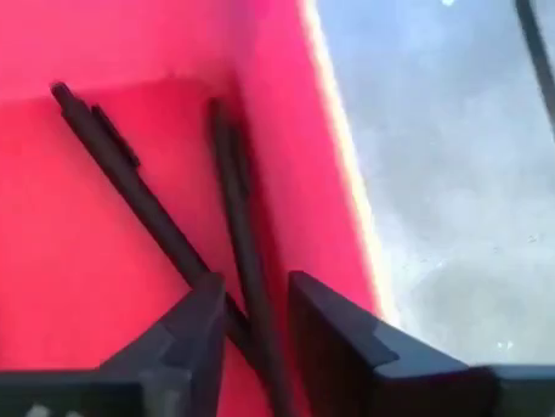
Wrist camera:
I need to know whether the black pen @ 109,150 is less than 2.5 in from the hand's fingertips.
no
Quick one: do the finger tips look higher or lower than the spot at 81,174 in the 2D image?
lower
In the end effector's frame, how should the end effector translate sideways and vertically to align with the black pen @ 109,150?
left: 2.2 in, up: 1.1 in
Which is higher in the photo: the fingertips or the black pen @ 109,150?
the black pen @ 109,150
